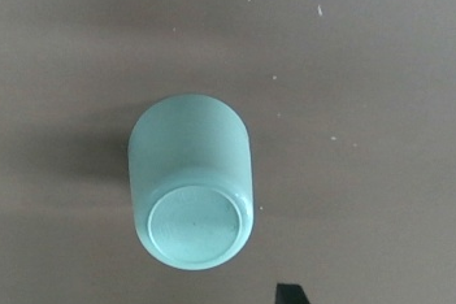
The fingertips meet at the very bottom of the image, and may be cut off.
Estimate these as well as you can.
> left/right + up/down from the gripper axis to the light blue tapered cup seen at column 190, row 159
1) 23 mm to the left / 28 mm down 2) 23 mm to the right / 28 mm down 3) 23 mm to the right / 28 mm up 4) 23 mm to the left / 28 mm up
3
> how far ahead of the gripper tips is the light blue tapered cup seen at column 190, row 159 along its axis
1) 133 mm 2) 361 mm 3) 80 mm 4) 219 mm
3
